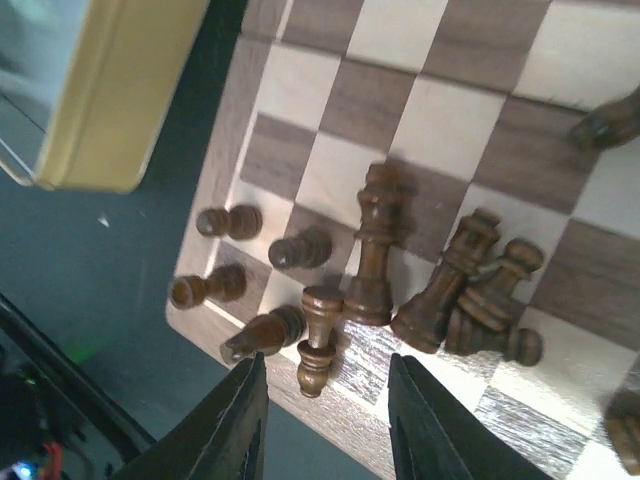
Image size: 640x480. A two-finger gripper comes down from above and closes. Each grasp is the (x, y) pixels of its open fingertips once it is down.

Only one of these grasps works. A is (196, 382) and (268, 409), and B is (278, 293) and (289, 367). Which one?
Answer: B

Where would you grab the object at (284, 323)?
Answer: [[243, 321], [315, 341]]

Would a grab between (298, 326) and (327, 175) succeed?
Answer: No

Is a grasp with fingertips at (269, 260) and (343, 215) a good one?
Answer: Yes

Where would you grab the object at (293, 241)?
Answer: [[261, 257], [364, 232]]

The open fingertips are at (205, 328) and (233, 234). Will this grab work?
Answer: Yes

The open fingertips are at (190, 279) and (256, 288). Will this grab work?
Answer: Yes

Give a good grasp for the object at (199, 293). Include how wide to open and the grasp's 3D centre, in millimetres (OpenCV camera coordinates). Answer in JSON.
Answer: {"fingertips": [[198, 313], [243, 251]], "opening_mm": 39, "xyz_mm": [-42, 19, 171]}

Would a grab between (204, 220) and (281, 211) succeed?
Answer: Yes

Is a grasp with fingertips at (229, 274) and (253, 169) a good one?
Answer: No

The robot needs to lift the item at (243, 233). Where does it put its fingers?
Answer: [[216, 187], [271, 256]]

